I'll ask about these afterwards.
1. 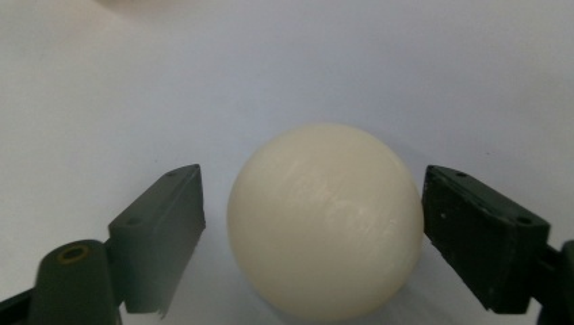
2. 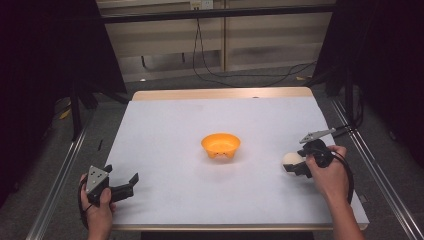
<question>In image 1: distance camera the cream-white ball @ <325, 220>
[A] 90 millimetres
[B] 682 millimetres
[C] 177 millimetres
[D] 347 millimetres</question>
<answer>[A]</answer>
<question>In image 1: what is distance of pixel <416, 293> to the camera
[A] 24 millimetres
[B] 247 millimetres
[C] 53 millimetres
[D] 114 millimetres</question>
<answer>[D]</answer>
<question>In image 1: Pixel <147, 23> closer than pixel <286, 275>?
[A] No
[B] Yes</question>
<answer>[A]</answer>
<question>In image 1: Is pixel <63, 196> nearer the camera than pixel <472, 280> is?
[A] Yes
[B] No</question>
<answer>[B]</answer>
